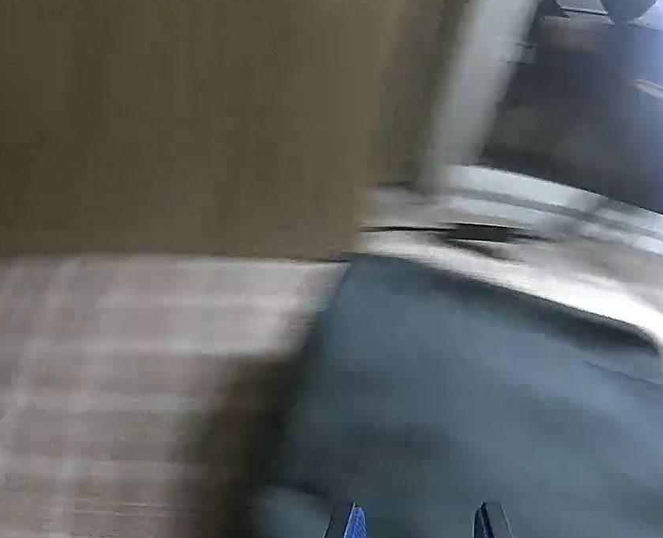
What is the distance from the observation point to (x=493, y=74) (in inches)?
17.49

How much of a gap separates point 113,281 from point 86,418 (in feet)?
0.41

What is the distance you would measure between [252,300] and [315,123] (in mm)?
137

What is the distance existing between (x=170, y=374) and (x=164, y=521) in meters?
0.10

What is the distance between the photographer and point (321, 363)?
241mm

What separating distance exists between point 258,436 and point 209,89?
0.24m

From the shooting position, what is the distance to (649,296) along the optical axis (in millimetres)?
432

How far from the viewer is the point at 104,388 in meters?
0.28

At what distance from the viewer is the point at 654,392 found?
0.861 feet

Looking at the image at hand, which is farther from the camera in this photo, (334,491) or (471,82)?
(471,82)

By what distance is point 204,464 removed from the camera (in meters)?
0.25

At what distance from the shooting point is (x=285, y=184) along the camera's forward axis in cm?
37.1

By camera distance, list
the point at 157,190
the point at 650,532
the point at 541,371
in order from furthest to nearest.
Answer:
the point at 157,190, the point at 541,371, the point at 650,532

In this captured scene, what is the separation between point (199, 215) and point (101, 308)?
4.08 inches

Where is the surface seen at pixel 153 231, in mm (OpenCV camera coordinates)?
(-146, -36, 382)

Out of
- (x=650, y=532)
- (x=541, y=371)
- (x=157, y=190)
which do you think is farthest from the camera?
(x=157, y=190)

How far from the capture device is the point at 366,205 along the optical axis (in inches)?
14.97

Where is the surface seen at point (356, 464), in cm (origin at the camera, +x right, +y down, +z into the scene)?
(0.9, 8.6, 20.3)

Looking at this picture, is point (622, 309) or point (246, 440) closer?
point (246, 440)

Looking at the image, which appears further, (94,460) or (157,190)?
(157,190)

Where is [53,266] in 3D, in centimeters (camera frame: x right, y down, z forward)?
(-23.7, -1.6, 36.9)

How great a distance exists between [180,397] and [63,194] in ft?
0.69

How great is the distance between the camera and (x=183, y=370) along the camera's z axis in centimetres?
30.1
